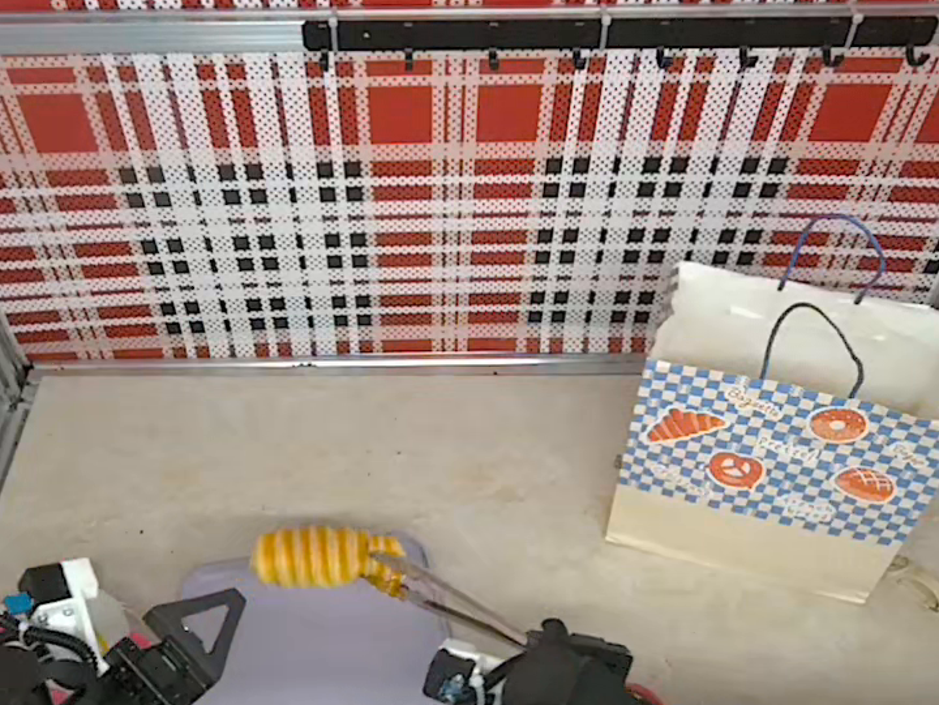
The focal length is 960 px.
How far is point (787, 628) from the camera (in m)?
0.982
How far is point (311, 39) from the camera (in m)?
0.901
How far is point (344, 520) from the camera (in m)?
1.074
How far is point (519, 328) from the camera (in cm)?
126.3
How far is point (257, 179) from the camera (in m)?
1.069
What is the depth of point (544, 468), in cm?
113.7
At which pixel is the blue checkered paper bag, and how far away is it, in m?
(792, 426), 0.865 m
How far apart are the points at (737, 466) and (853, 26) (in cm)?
42.3
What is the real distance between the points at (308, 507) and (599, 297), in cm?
46.3
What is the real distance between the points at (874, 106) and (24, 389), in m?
1.065
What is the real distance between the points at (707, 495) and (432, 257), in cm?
45.0
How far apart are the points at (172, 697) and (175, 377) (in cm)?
68.3
